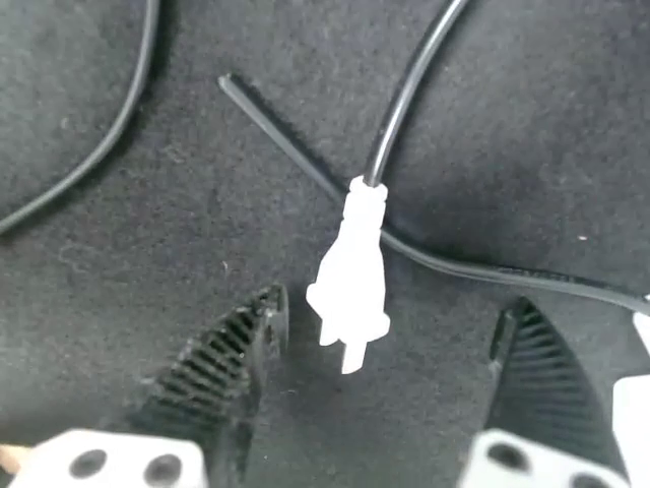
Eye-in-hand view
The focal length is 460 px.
<question>Along the viewing direction, how far away is pixel (326,389)? In cm, please. Format: JSON</question>
<answer>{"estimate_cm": 15.6}</answer>
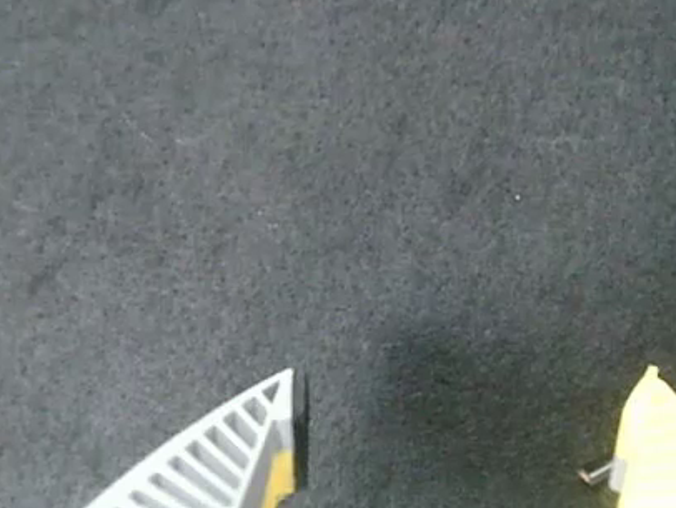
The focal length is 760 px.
<question>Along the viewing direction, how far away is pixel (202,272)? In cm, please. Format: JSON</question>
<answer>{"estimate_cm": 14.6}</answer>
